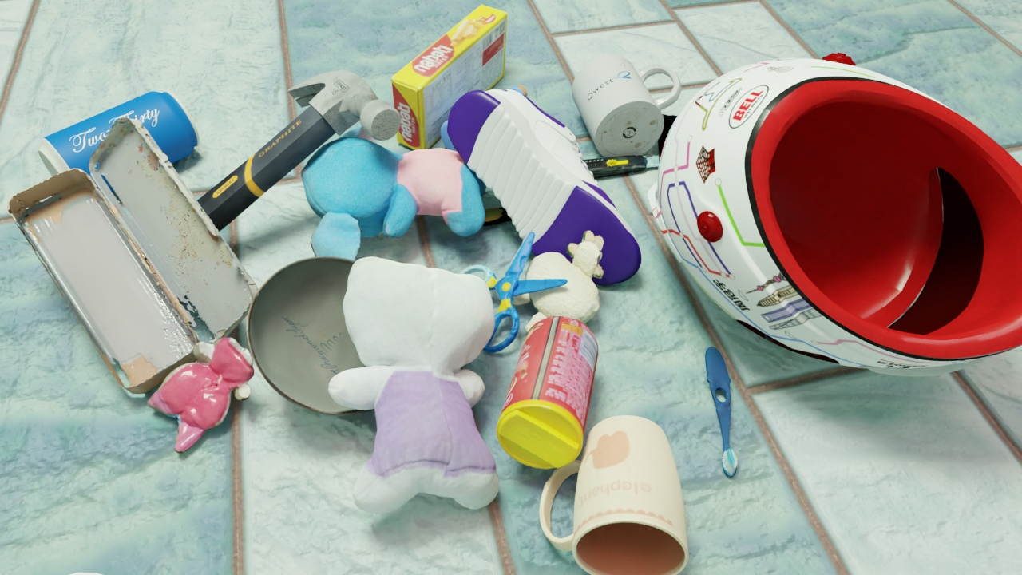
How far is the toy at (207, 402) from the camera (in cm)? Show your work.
Endpoints: (175, 446), (253, 368)
Physical size ~ 9.4 cm
Size in pixels = sqrt((253 - 175)**2 + (446 - 368)**2) = 110 px
Focal length ~ 730 px
Distance = focal length * physical size / size in pixels = 730 * 9.4 / 110 = 62.4 cm
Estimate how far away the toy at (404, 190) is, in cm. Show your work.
Endpoints: (305, 195), (482, 195)
Physical size ~ 18.1 cm
Size in pixels = 482 - 305 = 177 px
Distance = focal length * physical size / size in pixels = 730 * 18.1 / 177 = 74.6 cm
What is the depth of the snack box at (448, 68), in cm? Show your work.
Endpoints: (400, 123), (507, 19)
Physical size ~ 18.3 cm
Size in pixels = sqrt((507 - 400)**2 + (123 - 19)**2) = 149 px
Distance = focal length * physical size / size in pixels = 730 * 18.3 / 149 = 89.7 cm
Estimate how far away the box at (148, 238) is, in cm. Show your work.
Endpoints: (59, 173), (191, 360)
Physical size ~ 20.5 cm
Size in pixels = sqrt((191 - 59)**2 + (360 - 173)**2) = 229 px
Distance = focal length * physical size / size in pixels = 730 * 20.5 / 229 = 65.3 cm
